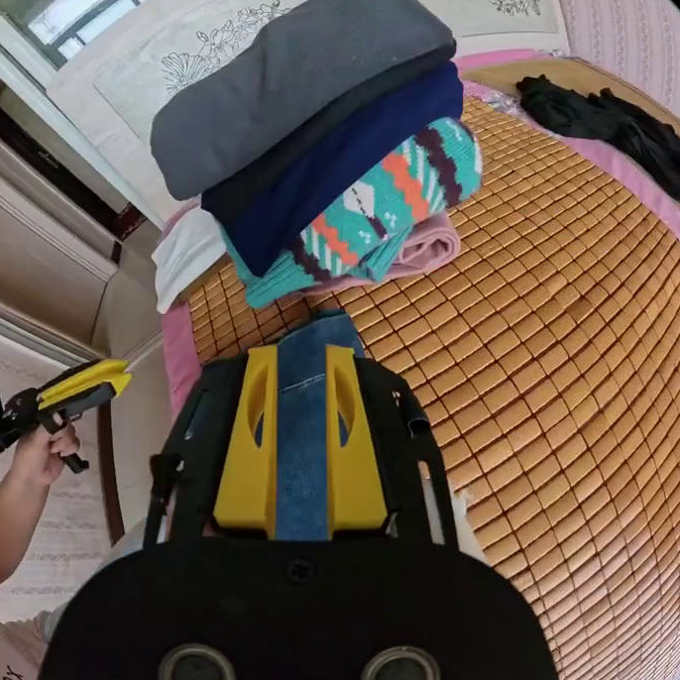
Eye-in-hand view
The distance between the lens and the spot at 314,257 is 0.262 metres.
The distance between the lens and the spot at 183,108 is 0.215 metres.
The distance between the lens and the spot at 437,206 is 0.245 metres.
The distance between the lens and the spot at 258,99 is 0.210 metres.
